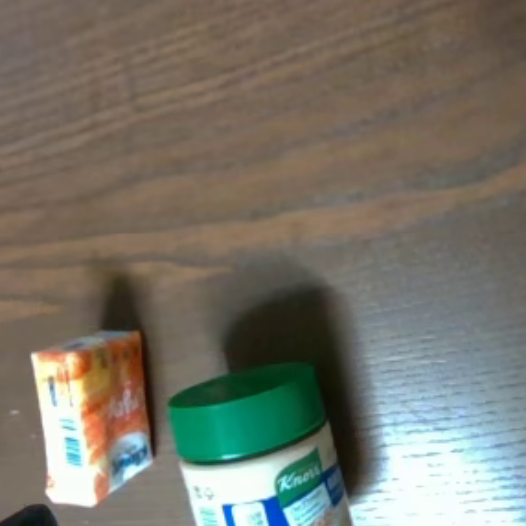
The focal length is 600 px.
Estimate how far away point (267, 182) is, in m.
0.273
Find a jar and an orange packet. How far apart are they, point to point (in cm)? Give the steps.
Jar: pixel (252, 436), depth ≈ 23.1 cm
Orange packet: pixel (89, 372), depth ≈ 27.5 cm
Difference across the image ≈ 8.5 cm
Depth difference = 27.5 - 23.1 = 4.4 cm
Distance = √(difference across the image² + depth difference²) = √(8.5² + 4.4²) = 9.6 cm
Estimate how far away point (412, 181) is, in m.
0.255
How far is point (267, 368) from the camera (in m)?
0.276
